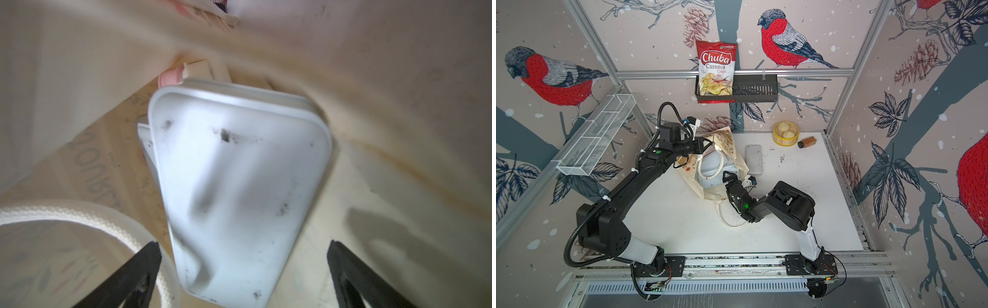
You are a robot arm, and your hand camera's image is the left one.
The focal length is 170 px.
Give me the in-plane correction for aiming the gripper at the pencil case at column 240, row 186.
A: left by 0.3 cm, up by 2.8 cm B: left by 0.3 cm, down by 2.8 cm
A
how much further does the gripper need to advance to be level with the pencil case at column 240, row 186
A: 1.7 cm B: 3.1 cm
A
